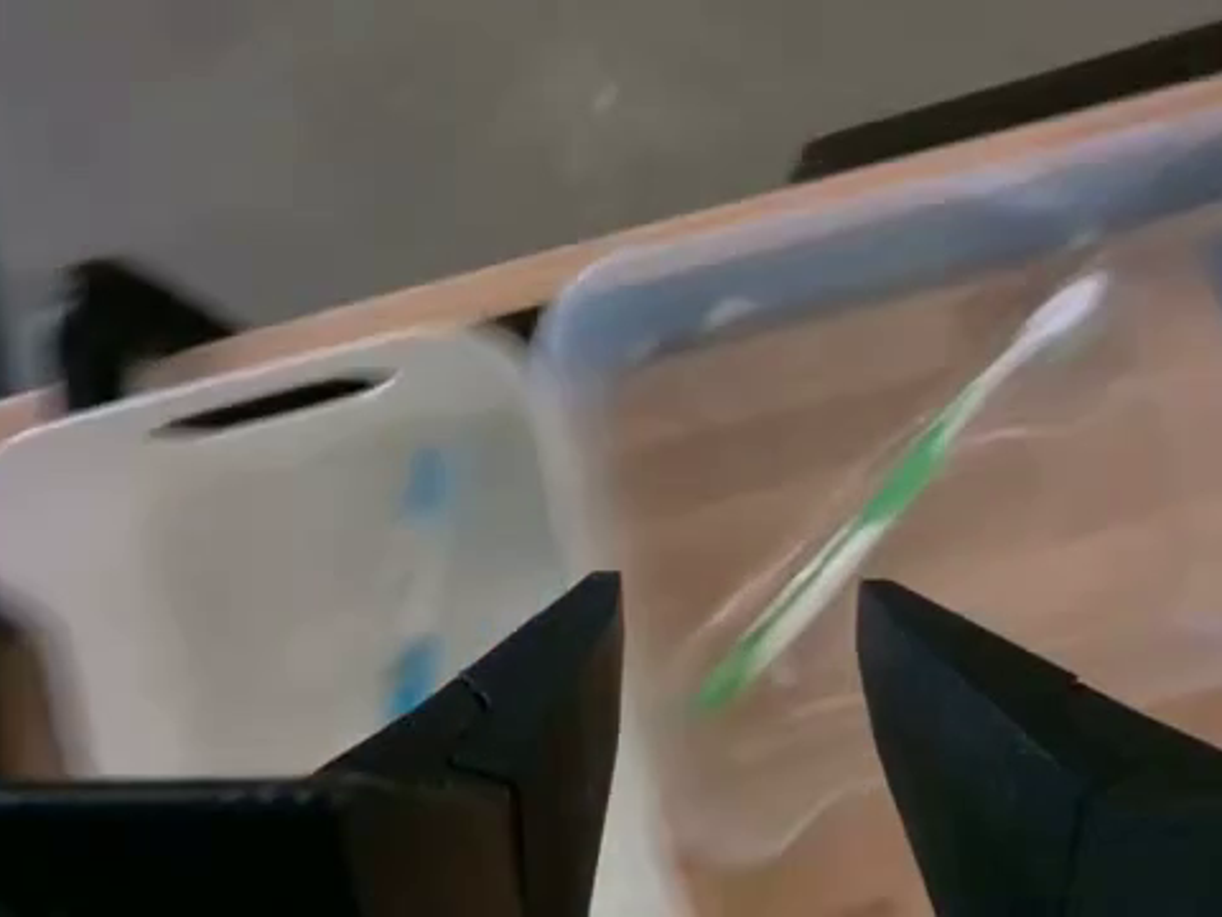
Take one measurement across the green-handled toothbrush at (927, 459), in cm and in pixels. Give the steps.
Real size ≈ 19.3 cm
Edges: (698, 709), (1098, 274)
Size in pixels = √((1098 - 698)² + (709 - 274)²) = 591 px
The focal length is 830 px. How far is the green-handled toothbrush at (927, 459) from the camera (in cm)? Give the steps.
Depth = focal length × real size / size in pixels = 830 × 19.3 / 591 = 27.1 cm
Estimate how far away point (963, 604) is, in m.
0.26
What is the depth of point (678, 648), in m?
0.26
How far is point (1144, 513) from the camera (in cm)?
26.5
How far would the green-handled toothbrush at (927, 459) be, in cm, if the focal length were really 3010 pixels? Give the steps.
Depth = focal length × real size / size in pixels = 3010 × 19.3 / 591 = 98.3 cm
